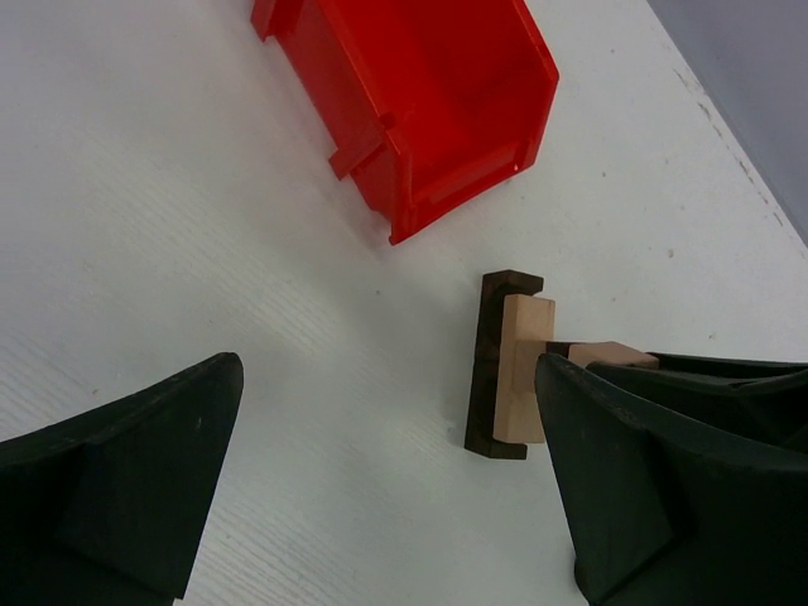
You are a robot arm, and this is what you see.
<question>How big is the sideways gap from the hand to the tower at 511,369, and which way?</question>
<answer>Close to 7.0 centimeters to the right.</answer>
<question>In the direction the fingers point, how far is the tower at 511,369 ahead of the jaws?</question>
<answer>About 9.1 centimeters, forward only.</answer>
